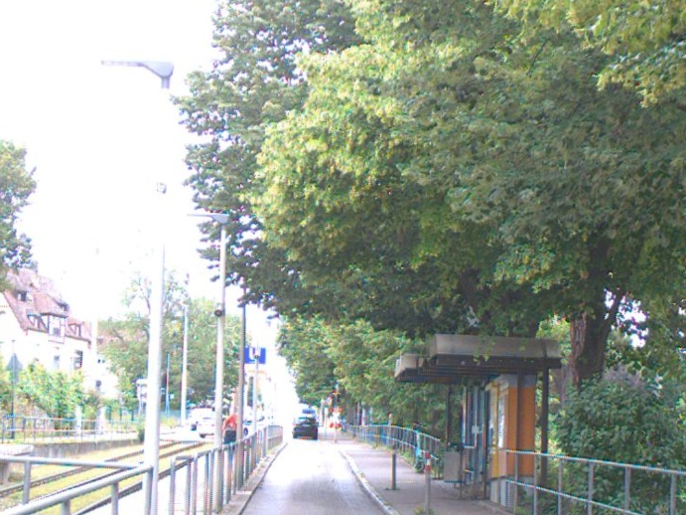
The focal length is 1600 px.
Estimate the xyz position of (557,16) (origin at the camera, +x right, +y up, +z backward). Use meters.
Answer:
(1.35, 1.44, -10.20)

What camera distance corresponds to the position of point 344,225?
901 inches

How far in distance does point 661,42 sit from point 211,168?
21697 mm

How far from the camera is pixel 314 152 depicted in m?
22.7

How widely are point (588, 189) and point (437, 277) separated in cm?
1468

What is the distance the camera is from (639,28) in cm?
909

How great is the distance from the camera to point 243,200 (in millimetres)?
29262

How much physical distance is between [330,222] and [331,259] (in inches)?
30.7

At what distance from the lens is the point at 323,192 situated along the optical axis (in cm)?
2295

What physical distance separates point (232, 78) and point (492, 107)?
14572 millimetres

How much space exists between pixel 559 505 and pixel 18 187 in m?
58.4

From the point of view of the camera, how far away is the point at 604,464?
791 inches

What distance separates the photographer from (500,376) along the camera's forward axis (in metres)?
29.3

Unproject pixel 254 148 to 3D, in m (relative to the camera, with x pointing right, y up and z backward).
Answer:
(-1.58, 1.83, -28.73)

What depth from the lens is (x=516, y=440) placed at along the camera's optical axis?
25.7m

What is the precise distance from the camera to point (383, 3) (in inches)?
550

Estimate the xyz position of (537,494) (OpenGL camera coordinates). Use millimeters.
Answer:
(3147, -3645, -25666)

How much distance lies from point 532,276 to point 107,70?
8980 millimetres
